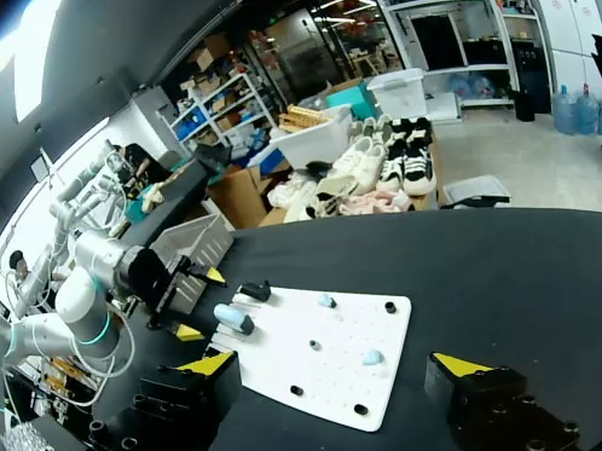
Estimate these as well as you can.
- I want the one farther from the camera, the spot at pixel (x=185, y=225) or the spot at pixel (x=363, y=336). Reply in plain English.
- The farther one is the spot at pixel (x=185, y=225).
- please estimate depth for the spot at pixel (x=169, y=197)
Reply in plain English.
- Roughly 5.1 feet from the viewpoint.
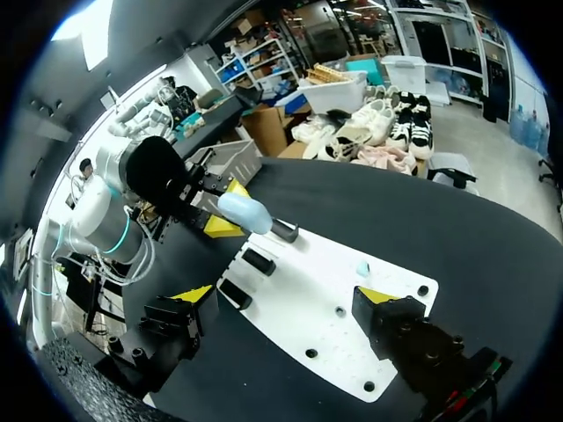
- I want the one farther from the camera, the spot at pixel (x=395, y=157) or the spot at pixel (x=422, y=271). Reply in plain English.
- The farther one is the spot at pixel (x=395, y=157).
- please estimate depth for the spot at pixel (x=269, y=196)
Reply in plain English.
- Roughly 1.3 feet from the viewpoint.
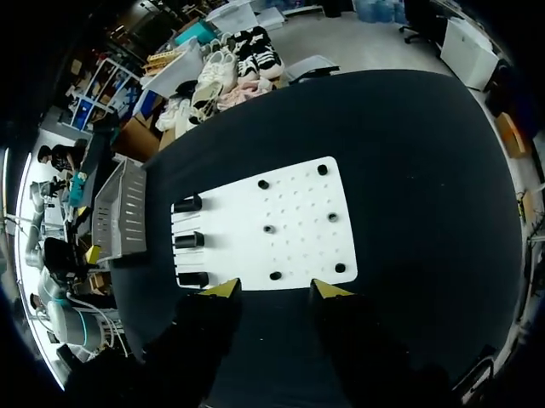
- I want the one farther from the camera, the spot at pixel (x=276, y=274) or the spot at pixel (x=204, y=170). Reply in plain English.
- The farther one is the spot at pixel (x=204, y=170).
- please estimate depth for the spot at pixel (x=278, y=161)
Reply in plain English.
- Roughly 0.8 feet from the viewpoint.
